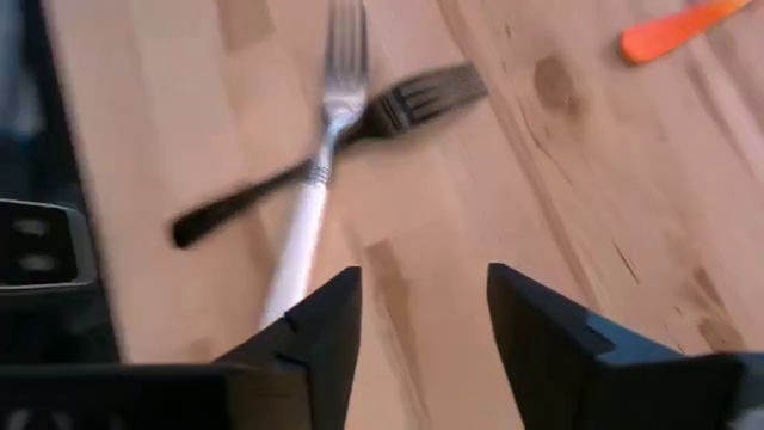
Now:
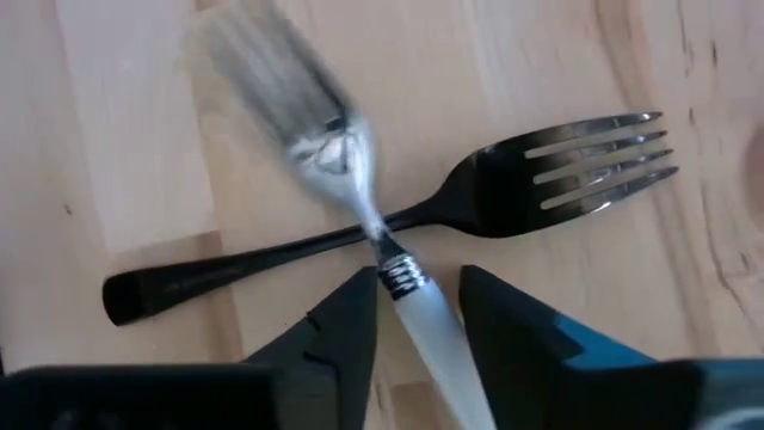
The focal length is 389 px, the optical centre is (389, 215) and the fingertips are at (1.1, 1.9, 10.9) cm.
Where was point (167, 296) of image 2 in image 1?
[209, 221]
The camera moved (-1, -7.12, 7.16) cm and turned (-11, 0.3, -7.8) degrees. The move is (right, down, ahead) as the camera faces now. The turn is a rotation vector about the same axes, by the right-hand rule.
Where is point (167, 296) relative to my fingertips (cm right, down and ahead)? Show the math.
In image 1: (209, 221)
Lens distortion: small
Corrected for the turn = (209, 221) rotated by (11, -0.3, 7.8) degrees = (209, 120)
Shift in y = 120 − 296 = -176 px
Pixels from centre = 120 − 215 = -95 px
Depth = (focal length × move down − pixels from centre × move ahead) / shift = (389 × (-7.12) − (-95) × 7.16) / (-176) = (-2769.68 − (-680.2)) / (-176) = -2089.48 / (-176) = 11.9 cm
Right of the camera = (x − centre x) × depth / focal length = (167 − 389) × 11.9 / 389 = -6.8 cm
Down from the camera = (y − centre y) × depth / focal length = (296 − 215) × 11.9 / 389 = 2.5 cm
Offset = (right, down, depth) − fingertips = (-6.8, 2.5, 11.9) − (1.1, 1.9, 10.9) = (-7.9, 0.6, 1.0) cm
Between the fingers? no
